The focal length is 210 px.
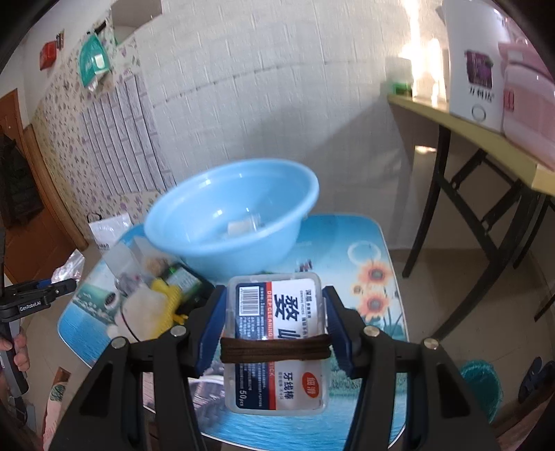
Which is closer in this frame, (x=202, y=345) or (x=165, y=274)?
(x=202, y=345)

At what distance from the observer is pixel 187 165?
32.77 inches

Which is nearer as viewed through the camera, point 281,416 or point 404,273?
point 281,416

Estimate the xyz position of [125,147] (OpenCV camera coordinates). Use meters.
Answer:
(-0.758, -0.433, 0.817)

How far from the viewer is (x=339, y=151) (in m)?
0.673

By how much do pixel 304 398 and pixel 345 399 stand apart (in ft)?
0.370

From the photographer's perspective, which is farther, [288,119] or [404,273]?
[404,273]

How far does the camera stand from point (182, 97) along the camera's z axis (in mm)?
634

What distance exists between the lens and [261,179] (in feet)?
1.267

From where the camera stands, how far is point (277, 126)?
2.182 ft

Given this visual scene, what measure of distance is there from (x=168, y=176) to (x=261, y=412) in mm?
1012

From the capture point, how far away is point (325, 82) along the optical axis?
0.530m

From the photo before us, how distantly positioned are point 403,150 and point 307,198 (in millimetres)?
605

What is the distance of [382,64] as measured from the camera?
0.439 m

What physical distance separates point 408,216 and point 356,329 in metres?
0.870

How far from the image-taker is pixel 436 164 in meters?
0.507

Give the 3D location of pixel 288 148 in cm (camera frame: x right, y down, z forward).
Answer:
(4.7, -29.6, 70.8)
